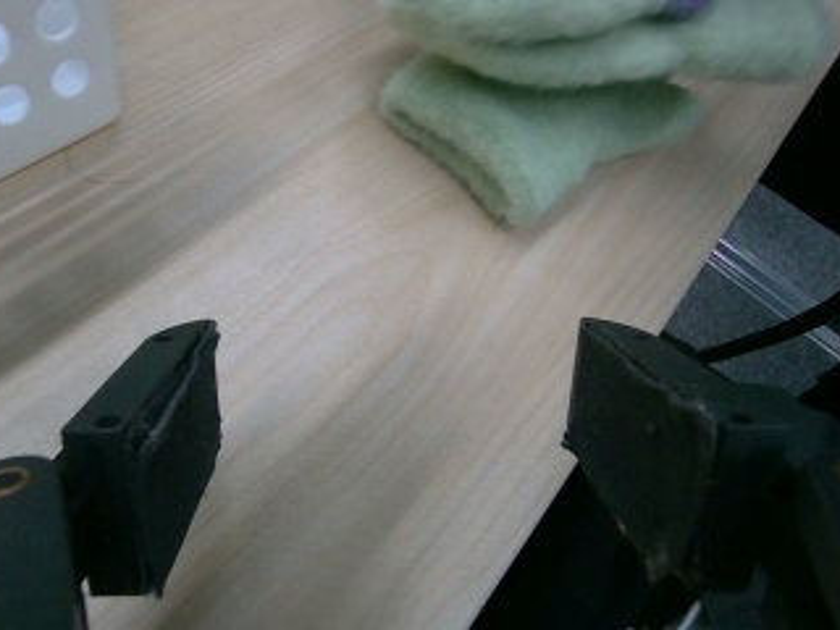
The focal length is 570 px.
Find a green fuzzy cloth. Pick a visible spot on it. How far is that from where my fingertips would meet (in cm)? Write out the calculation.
Where the fingertips would meet: pixel (400, 353), depth ≈ 11.4 cm
Green fuzzy cloth: pixel (531, 43), depth ≈ 14.7 cm
Forward = object depth − fingertip depth = 14.7 − 11.4 = 3.3 cm
Right of the fingertips ≈ 3.7 cm
Down from the fingertips ≈ -7.8 cm
Distance = √(forward² + right² + down²) = √(3.3² + 3.7² + (-7.8)²) = 9.2 cm
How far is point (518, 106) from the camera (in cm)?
16.2
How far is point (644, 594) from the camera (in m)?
0.206
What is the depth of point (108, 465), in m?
0.065
